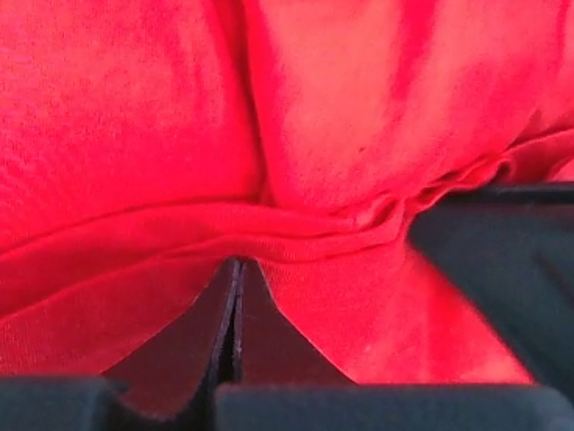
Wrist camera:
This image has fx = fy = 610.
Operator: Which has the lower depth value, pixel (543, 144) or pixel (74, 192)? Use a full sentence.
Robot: Looking at pixel (543, 144) and pixel (74, 192), the camera sits closer to pixel (74, 192).
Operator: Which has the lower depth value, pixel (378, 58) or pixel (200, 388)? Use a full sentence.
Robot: Looking at pixel (378, 58) and pixel (200, 388), the camera sits closer to pixel (200, 388).
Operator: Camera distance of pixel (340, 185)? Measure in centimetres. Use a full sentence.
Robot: The distance from the camera to pixel (340, 185) is 14.4cm.
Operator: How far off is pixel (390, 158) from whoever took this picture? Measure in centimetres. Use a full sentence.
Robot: The distance between the lens and pixel (390, 158) is 14.7cm.
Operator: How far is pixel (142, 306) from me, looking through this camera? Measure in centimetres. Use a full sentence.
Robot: Pixel (142, 306) has a depth from the camera of 13.7cm.
